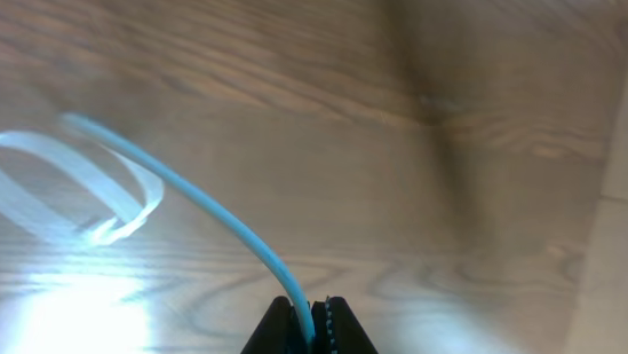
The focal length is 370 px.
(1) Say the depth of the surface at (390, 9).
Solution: 437 millimetres
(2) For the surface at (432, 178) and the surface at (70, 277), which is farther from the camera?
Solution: The surface at (432, 178)
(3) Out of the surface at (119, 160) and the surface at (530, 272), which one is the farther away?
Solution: The surface at (530, 272)
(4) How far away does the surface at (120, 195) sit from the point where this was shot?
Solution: 325 millimetres
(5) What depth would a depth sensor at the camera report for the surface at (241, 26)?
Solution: 355 millimetres
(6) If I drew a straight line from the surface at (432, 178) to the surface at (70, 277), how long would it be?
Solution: 434 millimetres
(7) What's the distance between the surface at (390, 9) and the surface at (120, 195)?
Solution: 353 millimetres
